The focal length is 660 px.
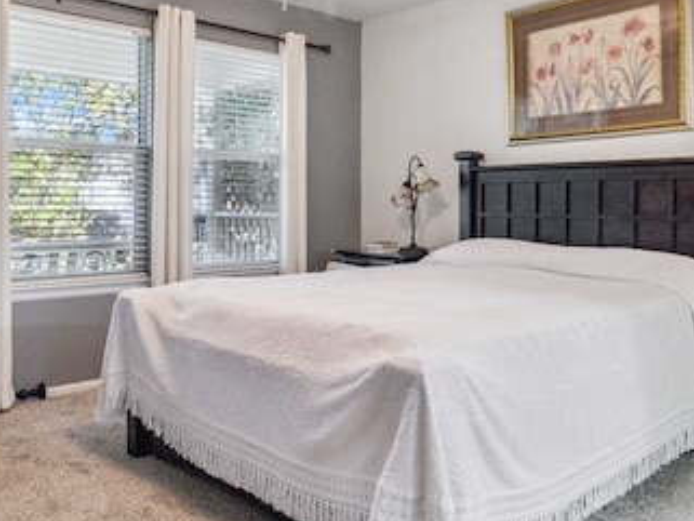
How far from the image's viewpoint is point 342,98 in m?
5.10

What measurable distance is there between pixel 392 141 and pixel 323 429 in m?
3.46

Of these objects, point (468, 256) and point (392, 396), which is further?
point (468, 256)

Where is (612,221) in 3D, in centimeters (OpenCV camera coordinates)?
(145, -22, 358)

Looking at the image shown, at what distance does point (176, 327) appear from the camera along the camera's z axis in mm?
2569

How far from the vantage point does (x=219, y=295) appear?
2580 millimetres

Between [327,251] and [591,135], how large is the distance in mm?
2136

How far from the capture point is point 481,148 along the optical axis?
4.40 m

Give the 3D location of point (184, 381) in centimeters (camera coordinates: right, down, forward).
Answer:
(-61, 45, 248)

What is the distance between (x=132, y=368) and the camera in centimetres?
281

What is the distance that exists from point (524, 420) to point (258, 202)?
3.20 meters

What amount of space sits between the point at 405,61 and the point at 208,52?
1.47m

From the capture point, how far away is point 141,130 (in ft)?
13.4

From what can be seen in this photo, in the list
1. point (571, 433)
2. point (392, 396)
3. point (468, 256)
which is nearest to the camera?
point (392, 396)

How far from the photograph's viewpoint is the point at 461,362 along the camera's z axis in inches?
67.2

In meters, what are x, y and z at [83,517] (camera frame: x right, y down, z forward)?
(-0.92, 0.89, 2.32)

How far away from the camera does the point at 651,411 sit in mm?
2342

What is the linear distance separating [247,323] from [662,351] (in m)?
1.53

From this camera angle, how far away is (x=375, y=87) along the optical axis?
511cm

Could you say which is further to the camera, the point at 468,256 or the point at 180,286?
the point at 468,256

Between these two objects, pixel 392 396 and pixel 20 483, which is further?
pixel 20 483

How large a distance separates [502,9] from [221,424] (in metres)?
3.27

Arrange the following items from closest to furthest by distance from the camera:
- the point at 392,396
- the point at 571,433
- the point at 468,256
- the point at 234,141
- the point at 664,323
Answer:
the point at 392,396
the point at 571,433
the point at 664,323
the point at 468,256
the point at 234,141
